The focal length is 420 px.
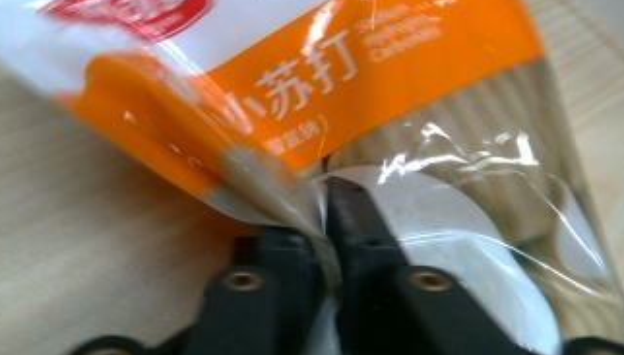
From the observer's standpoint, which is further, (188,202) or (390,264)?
(188,202)

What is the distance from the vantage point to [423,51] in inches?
4.34

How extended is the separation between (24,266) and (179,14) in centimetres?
7.5

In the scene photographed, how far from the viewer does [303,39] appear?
102 millimetres

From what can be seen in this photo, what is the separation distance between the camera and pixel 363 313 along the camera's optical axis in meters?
0.08

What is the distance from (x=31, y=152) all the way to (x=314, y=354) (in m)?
0.10

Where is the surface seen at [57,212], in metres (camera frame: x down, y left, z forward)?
(0.010, 0.070, 0.109)

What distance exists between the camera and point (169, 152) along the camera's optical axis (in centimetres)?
8.9

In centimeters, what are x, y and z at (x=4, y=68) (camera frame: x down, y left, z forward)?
(-3.4, 9.6, 12.4)

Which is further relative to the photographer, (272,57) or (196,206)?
(196,206)

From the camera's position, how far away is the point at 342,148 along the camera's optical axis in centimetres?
10.5

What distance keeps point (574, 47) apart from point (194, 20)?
0.606 feet

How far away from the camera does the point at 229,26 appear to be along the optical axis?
3.92 inches

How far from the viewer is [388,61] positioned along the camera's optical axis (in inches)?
4.20

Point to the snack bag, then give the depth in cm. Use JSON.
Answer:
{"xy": [318, 72], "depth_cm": 10.3}

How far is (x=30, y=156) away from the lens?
11.4 centimetres

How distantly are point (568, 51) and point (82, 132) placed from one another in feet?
0.68

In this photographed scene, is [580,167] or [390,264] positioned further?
[580,167]
